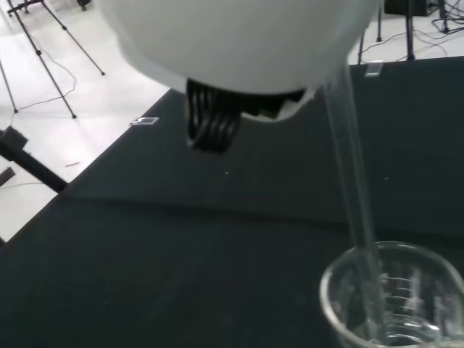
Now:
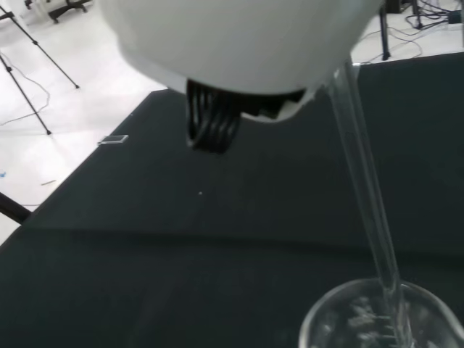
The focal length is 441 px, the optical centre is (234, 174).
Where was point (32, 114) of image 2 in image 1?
[59, 97]
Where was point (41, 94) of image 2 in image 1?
[68, 79]
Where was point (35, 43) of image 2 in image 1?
[65, 28]
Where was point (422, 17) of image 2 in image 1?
[448, 21]
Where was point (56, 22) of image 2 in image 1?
[84, 9]
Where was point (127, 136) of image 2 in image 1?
[157, 118]
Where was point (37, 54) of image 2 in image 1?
[66, 39]
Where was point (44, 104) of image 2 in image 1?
[71, 88]
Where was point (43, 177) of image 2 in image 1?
[67, 159]
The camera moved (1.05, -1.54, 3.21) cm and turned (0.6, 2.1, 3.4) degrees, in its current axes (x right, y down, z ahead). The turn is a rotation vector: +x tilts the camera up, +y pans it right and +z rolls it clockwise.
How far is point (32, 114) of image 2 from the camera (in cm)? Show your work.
Same point in image 1: (59, 97)
Lens distortion: small
With the camera's turn undone = (59, 97) rotated by (-0.6, -2.1, -3.4) degrees = (36, 112)
Disparity in x = 36 - 32 = 4 px, too small to triangulate
Depth: about 311.8 cm
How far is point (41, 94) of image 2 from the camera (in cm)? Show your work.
Same point in image 1: (68, 79)
Lens distortion: small
With the camera's turn undone = (68, 79) rotated by (-0.6, -2.1, -3.4) degrees = (44, 93)
Disparity in x = 44 - 41 = 3 px, too small to triangulate
Depth: about 341.0 cm
